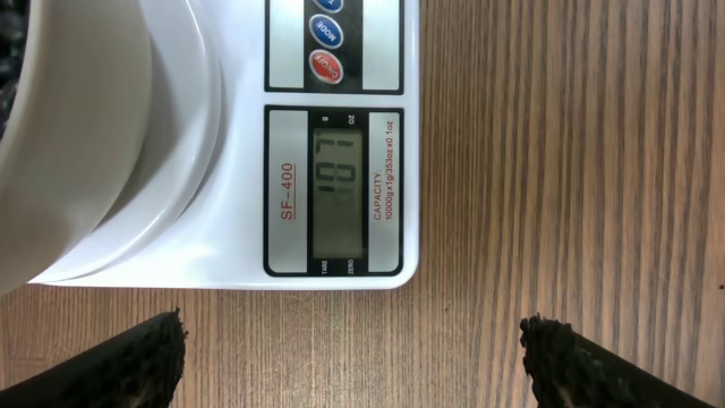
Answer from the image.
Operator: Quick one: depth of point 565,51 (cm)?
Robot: Around 16.1cm.
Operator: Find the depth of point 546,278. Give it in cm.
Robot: Around 16.2cm.
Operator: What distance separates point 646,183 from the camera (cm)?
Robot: Around 16.0cm.
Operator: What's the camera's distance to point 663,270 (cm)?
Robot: Around 16.0cm.
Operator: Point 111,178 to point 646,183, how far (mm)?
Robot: Around 200mm.
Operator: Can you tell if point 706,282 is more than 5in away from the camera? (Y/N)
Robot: Y.
